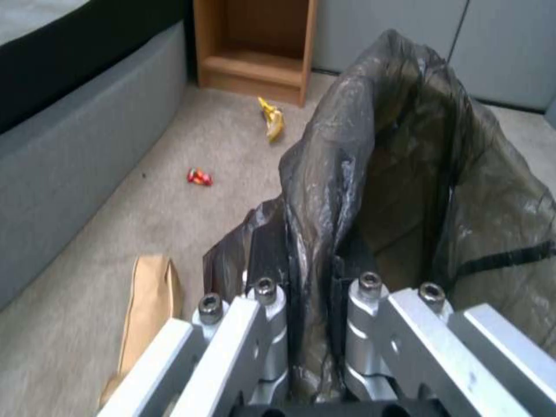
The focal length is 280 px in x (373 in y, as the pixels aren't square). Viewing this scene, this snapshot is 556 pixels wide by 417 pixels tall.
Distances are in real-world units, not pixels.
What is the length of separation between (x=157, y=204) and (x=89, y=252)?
0.146 metres

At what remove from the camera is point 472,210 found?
0.163 meters

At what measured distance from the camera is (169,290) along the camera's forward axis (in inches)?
16.61

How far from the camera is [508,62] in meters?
1.006

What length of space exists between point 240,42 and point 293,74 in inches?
12.27

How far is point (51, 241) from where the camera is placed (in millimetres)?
475

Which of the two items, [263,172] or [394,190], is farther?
[263,172]

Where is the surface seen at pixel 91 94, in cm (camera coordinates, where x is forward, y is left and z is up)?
(51.4, 33.9, 16.0)

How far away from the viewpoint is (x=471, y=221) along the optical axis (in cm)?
16.4

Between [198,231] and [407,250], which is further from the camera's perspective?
[198,231]

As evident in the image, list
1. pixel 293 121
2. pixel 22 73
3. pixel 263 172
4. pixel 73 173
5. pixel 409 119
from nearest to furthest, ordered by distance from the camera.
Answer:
pixel 409 119 → pixel 22 73 → pixel 73 173 → pixel 263 172 → pixel 293 121

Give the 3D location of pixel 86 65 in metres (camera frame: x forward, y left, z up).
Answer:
(0.502, 0.341, 0.196)

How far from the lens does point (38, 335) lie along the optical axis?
41.3 cm

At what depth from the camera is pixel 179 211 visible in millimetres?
605

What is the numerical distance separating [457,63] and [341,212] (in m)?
1.223

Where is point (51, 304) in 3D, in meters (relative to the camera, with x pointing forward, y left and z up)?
(0.443, 0.354, -0.111)

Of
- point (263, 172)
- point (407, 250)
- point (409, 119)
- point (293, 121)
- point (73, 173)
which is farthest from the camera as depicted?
point (293, 121)

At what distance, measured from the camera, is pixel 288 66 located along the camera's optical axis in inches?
40.36

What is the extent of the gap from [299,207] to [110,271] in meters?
0.491

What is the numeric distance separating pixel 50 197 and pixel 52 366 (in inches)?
7.85

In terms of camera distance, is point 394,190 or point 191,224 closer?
point 394,190

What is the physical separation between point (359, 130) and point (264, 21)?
3.733 feet

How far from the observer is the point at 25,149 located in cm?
40.3
